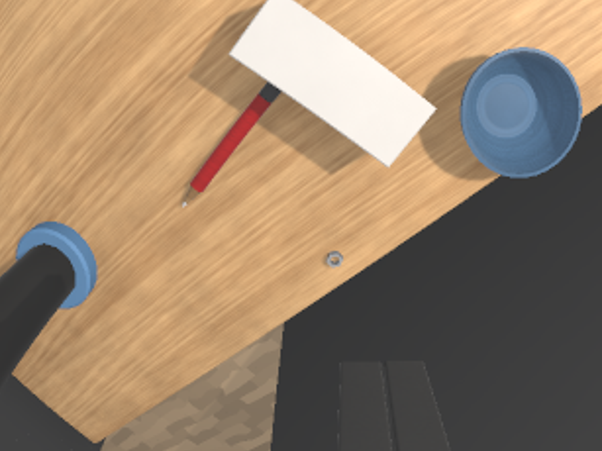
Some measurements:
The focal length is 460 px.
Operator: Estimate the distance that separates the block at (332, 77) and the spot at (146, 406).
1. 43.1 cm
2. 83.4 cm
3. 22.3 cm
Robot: 1
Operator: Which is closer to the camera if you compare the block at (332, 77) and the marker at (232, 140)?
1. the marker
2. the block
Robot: 2
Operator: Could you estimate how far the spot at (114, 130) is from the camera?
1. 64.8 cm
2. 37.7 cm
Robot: 2
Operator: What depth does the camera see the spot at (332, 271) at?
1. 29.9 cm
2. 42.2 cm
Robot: 2
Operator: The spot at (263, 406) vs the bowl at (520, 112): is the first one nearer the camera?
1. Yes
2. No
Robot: 2
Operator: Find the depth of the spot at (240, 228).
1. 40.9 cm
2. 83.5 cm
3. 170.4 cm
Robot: 1
